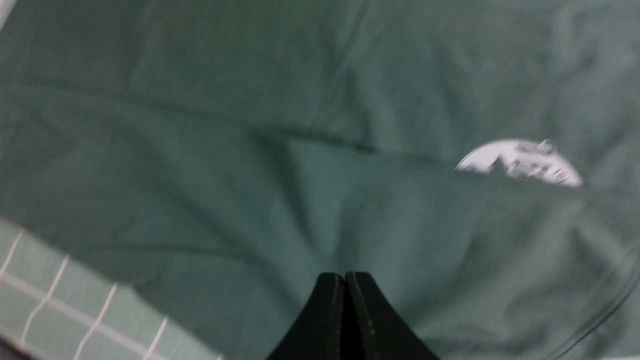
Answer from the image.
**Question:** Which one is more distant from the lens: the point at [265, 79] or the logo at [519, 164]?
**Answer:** point at [265, 79]

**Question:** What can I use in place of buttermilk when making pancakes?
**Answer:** Milk with a little lemon juice or vinegar.

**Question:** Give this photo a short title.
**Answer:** Dark green fabric beneath a gripper

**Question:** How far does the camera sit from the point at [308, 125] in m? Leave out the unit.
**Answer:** 0.331

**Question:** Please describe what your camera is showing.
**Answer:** My view shows a dark green piece of folded cloth with a white printed patch on the right, a checked surface with white lines at the lower left, and the dark tips of what looks like my gripper at the bottom.

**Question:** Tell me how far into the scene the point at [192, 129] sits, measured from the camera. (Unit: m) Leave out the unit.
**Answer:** 0.352

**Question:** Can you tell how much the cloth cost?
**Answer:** No, I can't tell its price from a photo.

